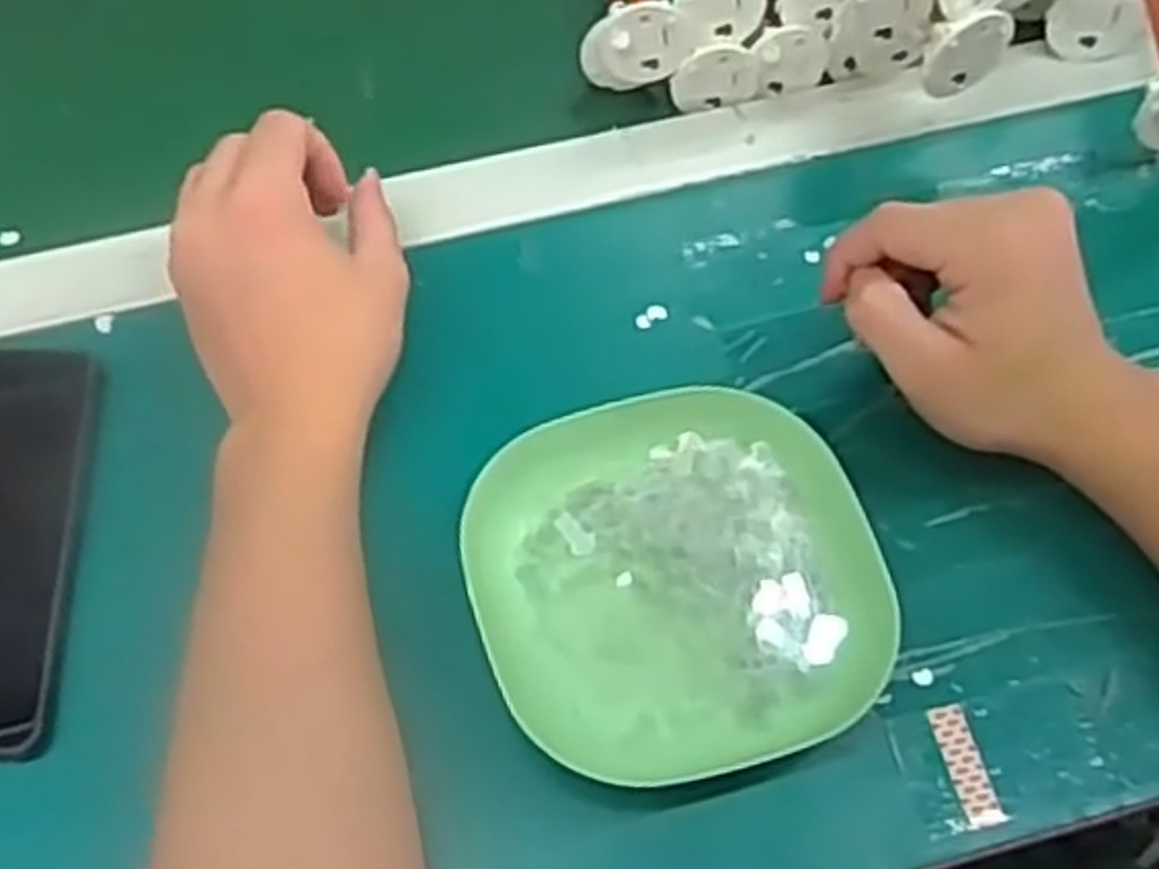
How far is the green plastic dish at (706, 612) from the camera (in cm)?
44.7
